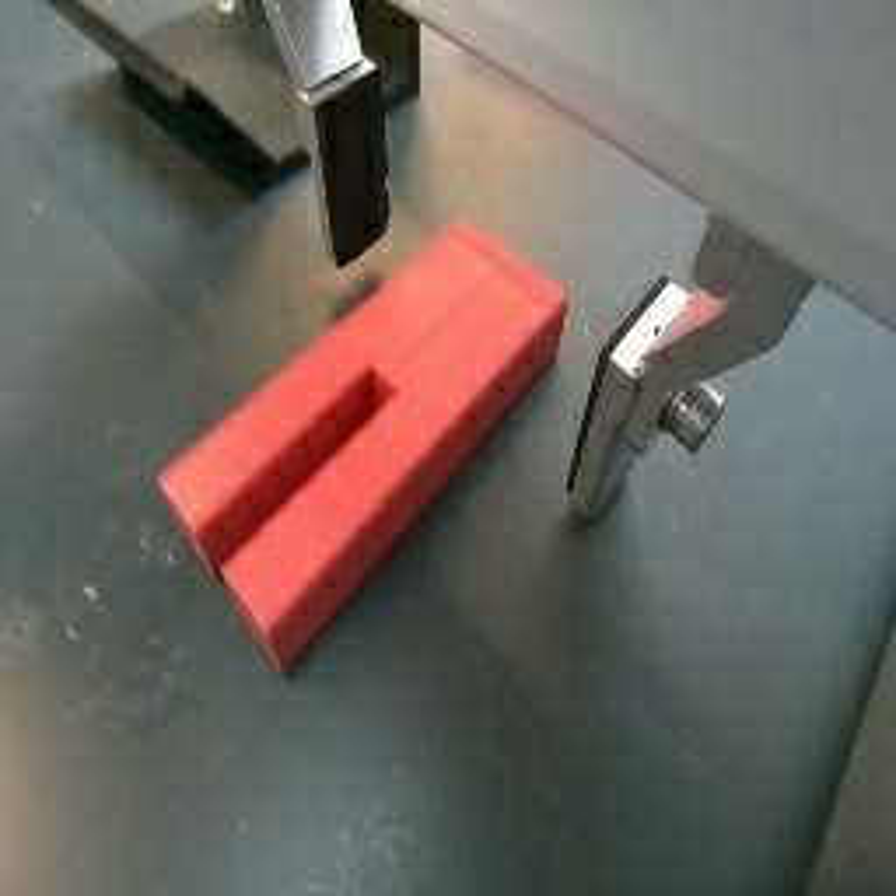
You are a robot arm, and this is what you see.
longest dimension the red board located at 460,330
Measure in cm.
9.9
